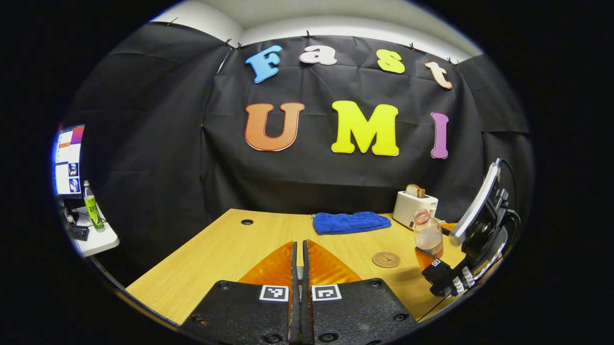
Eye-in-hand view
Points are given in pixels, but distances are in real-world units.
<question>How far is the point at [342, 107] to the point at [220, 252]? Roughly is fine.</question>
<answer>Estimated: 821mm.</answer>
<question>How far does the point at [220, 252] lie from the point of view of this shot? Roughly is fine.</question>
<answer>Its depth is about 352mm.</answer>
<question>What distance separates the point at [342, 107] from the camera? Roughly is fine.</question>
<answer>Depth: 713mm.</answer>
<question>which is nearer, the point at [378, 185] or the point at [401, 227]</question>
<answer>That's the point at [401, 227].</answer>
